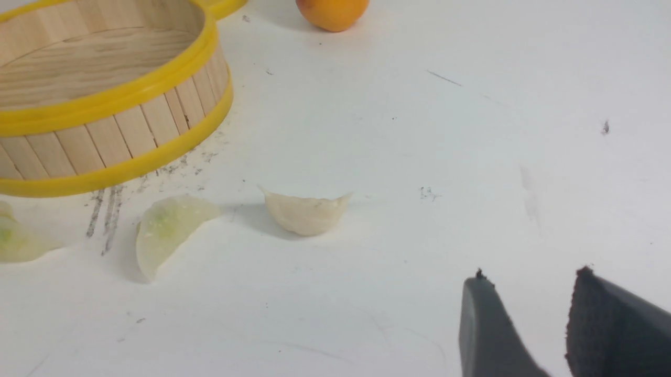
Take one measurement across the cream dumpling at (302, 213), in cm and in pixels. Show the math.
Actual span: about 2.3 cm
Opposite edges: (301, 235), (304, 198)
Span in the image = sqrt((304 - 301)^2 + (235 - 198)^2) = 37 px
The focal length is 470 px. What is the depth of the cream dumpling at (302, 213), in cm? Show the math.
Depth = focal length * actual span / span in the image = 470 * 2.3 / 37 = 29.2 cm
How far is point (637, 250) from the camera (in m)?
0.271
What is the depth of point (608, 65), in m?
0.421
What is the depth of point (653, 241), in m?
0.275
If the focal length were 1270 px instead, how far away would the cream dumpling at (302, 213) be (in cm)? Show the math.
Depth = focal length * actual span / span in the image = 1270 * 2.3 / 37 = 78.9 cm
